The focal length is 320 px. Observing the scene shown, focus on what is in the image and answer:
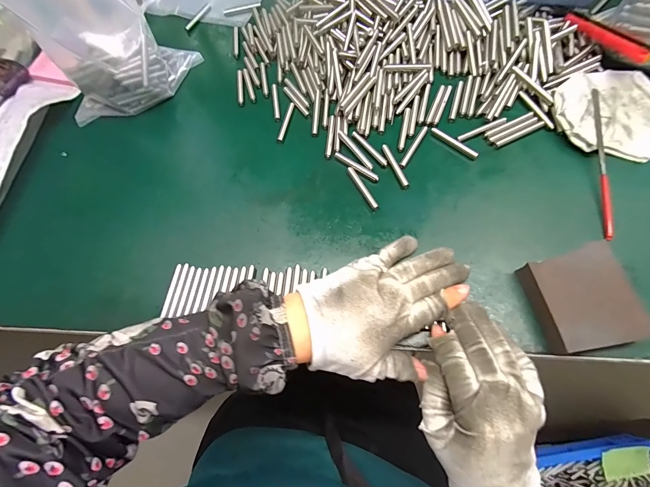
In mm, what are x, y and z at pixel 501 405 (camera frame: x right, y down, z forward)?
(122, 112, 224)

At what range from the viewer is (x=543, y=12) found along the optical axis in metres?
0.405

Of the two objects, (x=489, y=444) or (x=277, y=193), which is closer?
(x=489, y=444)

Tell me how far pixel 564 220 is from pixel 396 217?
156 mm

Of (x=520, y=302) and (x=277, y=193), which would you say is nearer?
(x=520, y=302)

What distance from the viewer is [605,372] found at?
0.871 metres

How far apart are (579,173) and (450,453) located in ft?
0.960

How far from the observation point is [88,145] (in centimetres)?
44.8

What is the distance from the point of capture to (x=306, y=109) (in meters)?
0.403

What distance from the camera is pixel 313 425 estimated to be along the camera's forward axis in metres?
0.410

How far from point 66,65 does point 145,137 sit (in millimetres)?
112

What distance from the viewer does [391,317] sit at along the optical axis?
26.0 centimetres

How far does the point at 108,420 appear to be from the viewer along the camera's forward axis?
7.79 inches

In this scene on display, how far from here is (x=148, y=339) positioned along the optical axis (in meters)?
0.221

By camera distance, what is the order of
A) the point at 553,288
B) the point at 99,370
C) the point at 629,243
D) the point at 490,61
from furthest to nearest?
the point at 490,61 > the point at 629,243 > the point at 553,288 > the point at 99,370

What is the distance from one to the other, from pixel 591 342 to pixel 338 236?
0.226 metres

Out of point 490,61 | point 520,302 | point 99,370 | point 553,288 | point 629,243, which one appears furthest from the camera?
point 490,61

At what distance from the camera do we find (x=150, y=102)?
446 millimetres

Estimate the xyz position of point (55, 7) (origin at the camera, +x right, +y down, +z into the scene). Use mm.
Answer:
(-343, -301, 413)

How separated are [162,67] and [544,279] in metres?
0.501

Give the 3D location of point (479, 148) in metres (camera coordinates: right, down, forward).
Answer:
(0.168, -0.103, 0.353)

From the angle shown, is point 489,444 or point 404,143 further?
point 404,143

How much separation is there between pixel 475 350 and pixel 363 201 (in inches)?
6.99
